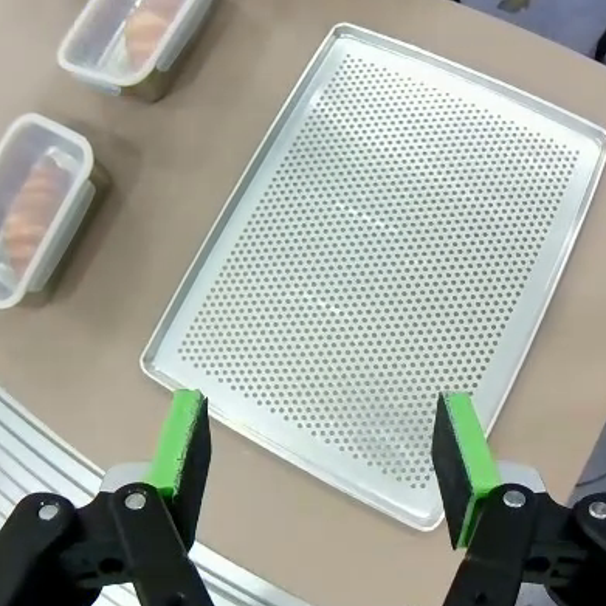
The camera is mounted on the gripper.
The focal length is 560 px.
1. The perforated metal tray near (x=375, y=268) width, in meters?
0.308 meters.
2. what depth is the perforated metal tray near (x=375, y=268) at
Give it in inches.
19.8 inches.
